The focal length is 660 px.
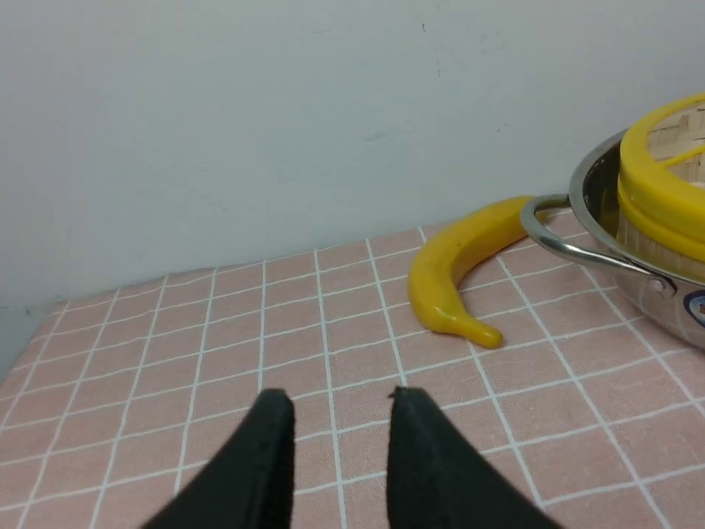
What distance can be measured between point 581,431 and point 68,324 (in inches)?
17.09

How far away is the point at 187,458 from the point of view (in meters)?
0.393

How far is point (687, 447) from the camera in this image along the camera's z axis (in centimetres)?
33.0

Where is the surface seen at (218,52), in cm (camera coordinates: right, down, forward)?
(-10.5, -16.5, 51.8)

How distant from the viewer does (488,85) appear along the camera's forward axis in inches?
21.30

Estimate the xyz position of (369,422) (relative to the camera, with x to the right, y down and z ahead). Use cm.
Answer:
(1.0, 9.3, 38.8)

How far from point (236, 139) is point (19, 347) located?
0.317 metres

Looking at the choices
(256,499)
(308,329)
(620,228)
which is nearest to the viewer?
(256,499)

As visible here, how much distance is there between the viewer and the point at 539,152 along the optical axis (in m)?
0.570

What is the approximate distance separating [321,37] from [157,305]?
0.262m

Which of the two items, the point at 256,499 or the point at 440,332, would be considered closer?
the point at 256,499

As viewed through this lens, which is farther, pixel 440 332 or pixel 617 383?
pixel 440 332

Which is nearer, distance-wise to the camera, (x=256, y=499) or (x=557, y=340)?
(x=256, y=499)

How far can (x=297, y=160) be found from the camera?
0.565m

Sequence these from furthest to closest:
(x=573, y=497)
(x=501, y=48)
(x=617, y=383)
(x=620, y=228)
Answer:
1. (x=501, y=48)
2. (x=620, y=228)
3. (x=617, y=383)
4. (x=573, y=497)

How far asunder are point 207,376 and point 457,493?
1.317 feet

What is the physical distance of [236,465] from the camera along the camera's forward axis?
0.285 feet

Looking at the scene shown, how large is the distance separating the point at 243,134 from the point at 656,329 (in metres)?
0.343

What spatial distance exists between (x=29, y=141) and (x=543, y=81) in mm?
424

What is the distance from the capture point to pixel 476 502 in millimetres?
79

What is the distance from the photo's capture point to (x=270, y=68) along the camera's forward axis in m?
0.526

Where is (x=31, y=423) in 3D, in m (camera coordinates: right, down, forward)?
(-0.225, 0.112, 0.459)

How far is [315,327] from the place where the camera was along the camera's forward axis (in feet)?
1.599
